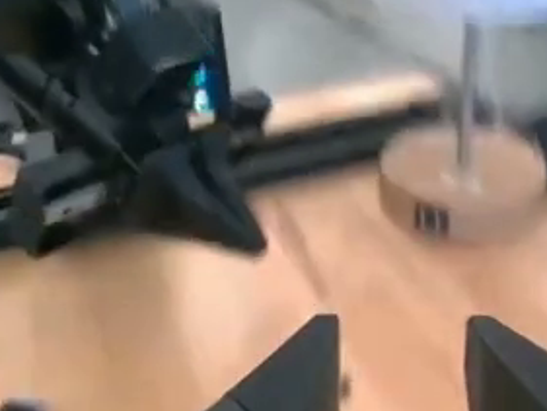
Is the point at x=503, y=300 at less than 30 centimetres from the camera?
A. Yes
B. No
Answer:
B
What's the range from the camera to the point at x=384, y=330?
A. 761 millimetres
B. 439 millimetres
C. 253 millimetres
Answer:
B
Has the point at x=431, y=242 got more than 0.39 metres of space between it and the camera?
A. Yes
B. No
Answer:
A
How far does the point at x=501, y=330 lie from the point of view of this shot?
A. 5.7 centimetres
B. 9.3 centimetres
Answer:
B
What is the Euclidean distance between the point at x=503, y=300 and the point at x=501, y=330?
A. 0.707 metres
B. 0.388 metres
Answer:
B
